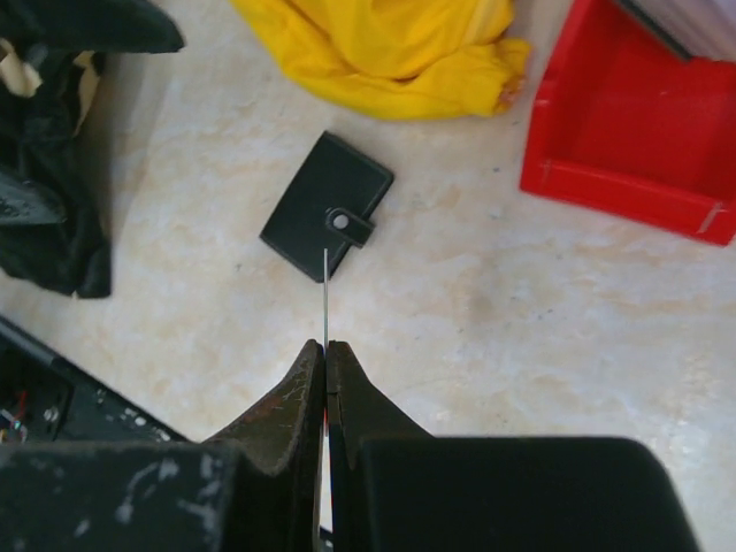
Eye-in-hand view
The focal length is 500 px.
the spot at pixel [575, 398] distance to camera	333 mm
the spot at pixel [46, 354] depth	530 mm
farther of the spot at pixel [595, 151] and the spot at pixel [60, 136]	the spot at pixel [60, 136]
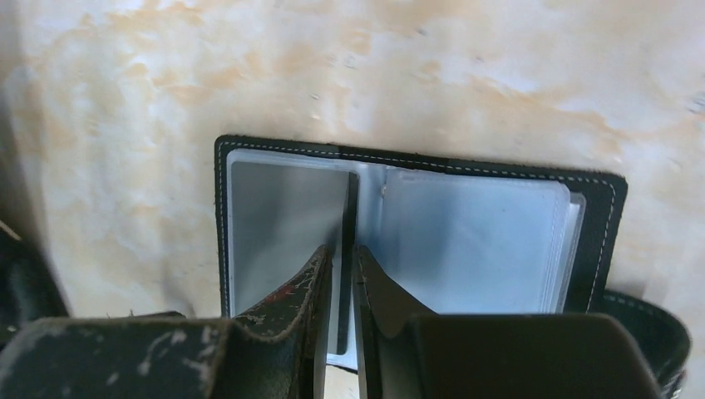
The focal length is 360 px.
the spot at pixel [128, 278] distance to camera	205 mm
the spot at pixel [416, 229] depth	142 mm
